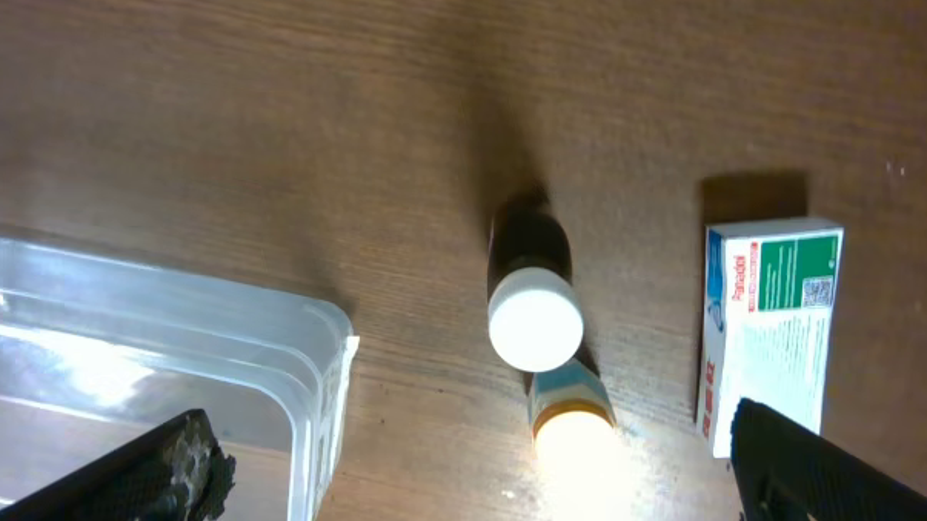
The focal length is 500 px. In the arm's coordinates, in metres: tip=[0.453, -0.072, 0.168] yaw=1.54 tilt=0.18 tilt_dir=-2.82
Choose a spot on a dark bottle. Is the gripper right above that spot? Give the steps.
Dark bottle: pixel (535, 311)
Where the gripper would land: (476, 234)
Gap right in the picture ≈ 0.021 m
Gap up in the picture ≈ 0.002 m
Picture right, in the arm's axes = (cos(yaw), sin(yaw)) = (cos(1.54), sin(1.54)) = (0.031, 1.000)
Picture up, in the arm's axes = (-sin(yaw), cos(yaw)) = (-1.000, 0.031)
Move = gap right · picture right + gap up · picture up = 0.021 · (0.031, 1.000) + 0.002 · (-1.000, 0.031) = (-0.001, 0.021) m
Goal = tip + move = (0.453, -0.072) + (-0.001, 0.021) = (0.452, -0.051) m
Length of the move = √((-0.001)² + 0.021²) = 0.021 m
Lined up (within 0.02 m)? 0.021 ≥ 0.02, so no
